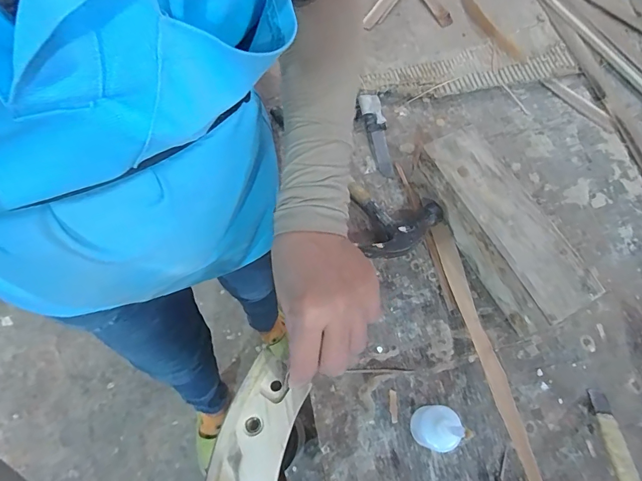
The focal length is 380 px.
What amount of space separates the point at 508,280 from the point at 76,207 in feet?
1.145

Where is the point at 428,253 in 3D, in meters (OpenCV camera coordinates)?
(0.117, 0.014, 0.406)

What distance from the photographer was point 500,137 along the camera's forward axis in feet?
1.522

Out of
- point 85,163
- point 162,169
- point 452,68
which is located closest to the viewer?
point 85,163

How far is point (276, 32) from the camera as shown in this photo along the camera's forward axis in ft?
0.702

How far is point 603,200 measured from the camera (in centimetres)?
42.5

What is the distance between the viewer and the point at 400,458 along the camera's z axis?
33.0 centimetres

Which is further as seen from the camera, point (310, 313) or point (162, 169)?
point (162, 169)

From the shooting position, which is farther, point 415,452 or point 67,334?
point 67,334

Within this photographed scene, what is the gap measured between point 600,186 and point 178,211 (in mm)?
464

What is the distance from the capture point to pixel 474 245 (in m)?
0.373

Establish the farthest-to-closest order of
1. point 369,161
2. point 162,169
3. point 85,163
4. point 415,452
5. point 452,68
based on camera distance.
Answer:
point 452,68, point 369,161, point 415,452, point 162,169, point 85,163

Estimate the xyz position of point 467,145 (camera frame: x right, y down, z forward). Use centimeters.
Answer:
(15.1, -9.8, 38.2)

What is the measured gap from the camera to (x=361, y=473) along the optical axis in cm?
32.6

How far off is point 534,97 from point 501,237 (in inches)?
10.27

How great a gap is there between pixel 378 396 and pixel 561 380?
0.591ft

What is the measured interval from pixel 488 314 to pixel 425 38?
38.6 cm

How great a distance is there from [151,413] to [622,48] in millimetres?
1335

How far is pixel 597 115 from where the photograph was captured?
47.1 centimetres

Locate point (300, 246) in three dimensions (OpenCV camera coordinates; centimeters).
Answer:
(-1.4, 0.5, 28.1)

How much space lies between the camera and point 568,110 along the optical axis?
1.562 ft

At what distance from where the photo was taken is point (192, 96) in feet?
0.671
